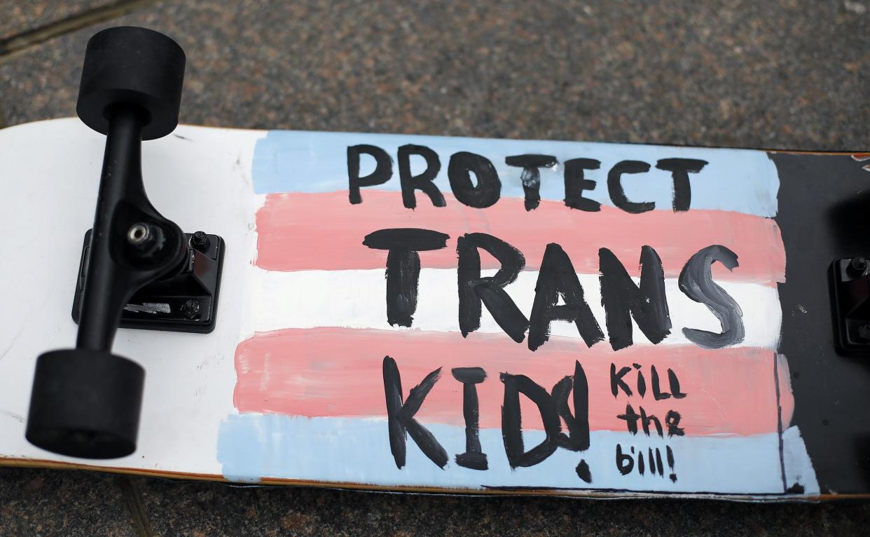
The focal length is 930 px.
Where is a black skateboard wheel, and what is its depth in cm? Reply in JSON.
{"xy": [85, 404], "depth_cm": 45.5}
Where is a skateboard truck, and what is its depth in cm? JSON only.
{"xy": [122, 256], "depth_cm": 49.3}
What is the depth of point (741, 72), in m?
0.738
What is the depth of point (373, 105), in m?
0.729
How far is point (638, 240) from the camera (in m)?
0.599
